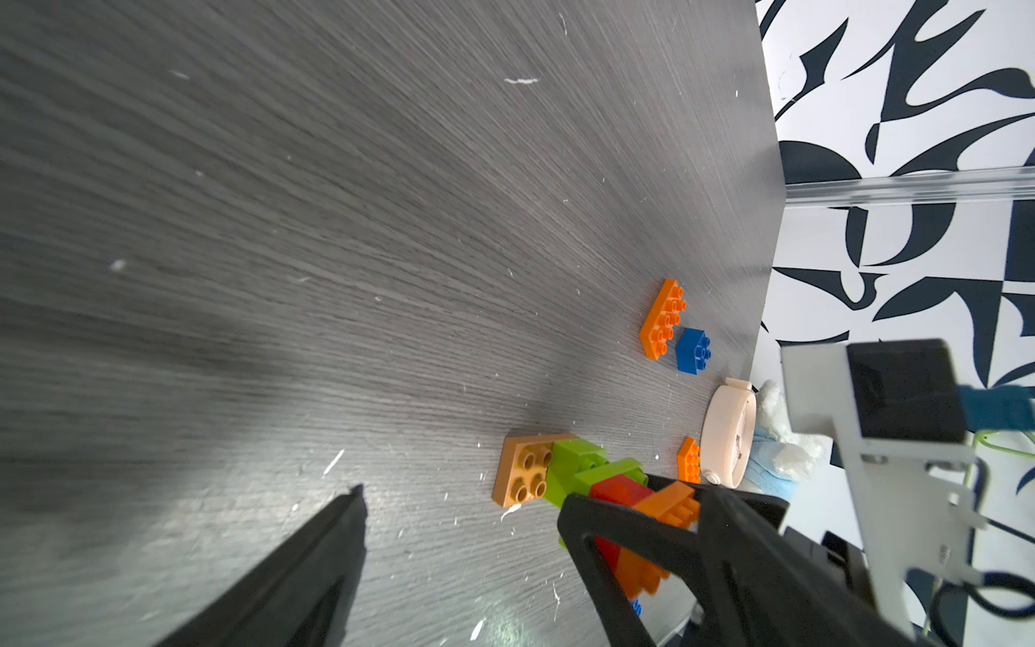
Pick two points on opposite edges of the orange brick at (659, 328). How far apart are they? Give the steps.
True size ≈ 6.7 cm
Edges: (647, 356), (678, 286)
Size in pixels = √((678 - 647)² + (356 - 286)²) = 77 px
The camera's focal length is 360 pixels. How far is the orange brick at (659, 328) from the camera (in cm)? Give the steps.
Distance = focal length · true size / size in pixels = 360 · 6.7 / 77 = 31.3 cm
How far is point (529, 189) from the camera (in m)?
0.188
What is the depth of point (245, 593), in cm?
6.4
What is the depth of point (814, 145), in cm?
65.6
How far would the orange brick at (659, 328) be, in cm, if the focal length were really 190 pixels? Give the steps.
Distance = focal length · true size / size in pixels = 190 · 6.7 / 77 = 16.5 cm
